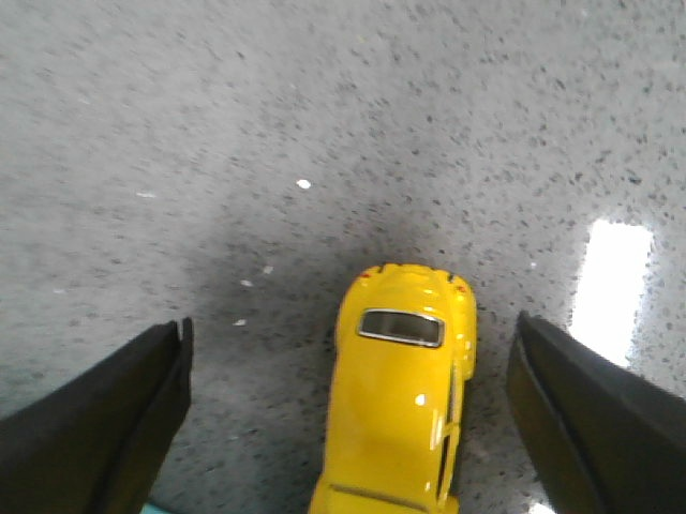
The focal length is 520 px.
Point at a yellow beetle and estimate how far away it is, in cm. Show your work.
Position in the image: (405, 327)
Edge pixels: (331, 385), (461, 400)
Span in the image = √((461 - 331)² + (400 - 385)²) = 131 px
Physical span ≈ 4.0 cm
Depth = focal length × physical span / span in the image = 520 × 4.0 / 131 = 15.9 cm
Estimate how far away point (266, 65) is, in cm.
22.3
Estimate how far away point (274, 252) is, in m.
0.21
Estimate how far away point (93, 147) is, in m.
0.24
